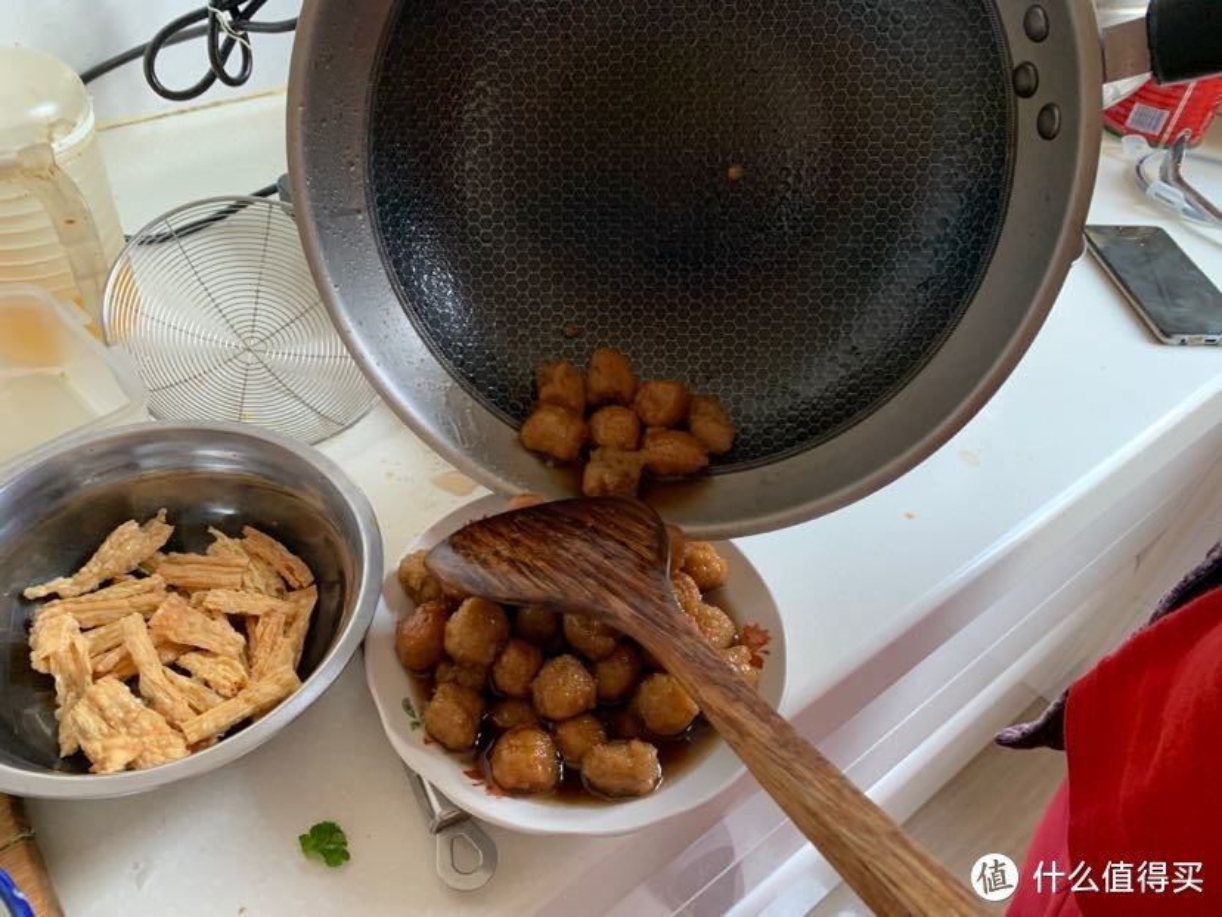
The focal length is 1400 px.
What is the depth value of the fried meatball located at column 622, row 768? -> 67.1cm
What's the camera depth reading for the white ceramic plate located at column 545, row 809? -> 66.1cm
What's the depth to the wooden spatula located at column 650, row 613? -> 66.4cm
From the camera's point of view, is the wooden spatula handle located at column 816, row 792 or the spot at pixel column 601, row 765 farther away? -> The spot at pixel column 601, row 765
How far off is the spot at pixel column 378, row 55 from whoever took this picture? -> 66.4cm
